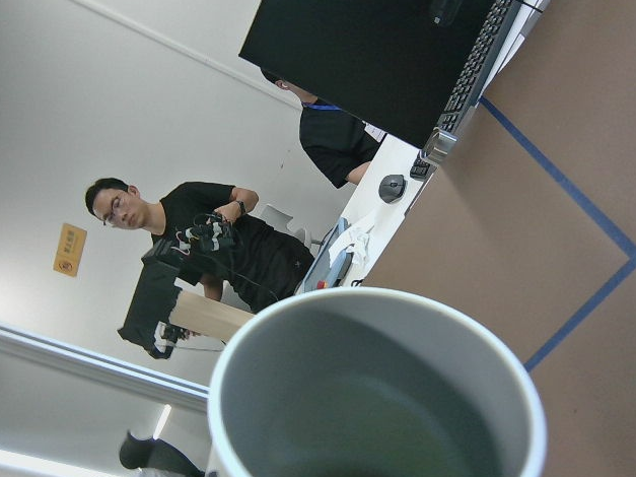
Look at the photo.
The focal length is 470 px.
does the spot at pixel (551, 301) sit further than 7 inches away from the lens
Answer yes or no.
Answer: Yes
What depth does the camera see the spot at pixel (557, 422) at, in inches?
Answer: 14.1 inches
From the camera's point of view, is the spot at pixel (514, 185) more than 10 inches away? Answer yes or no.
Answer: Yes
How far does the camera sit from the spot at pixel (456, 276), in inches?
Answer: 22.5 inches
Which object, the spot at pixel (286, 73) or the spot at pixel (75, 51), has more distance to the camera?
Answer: The spot at pixel (75, 51)
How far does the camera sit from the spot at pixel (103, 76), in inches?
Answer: 101.6 inches
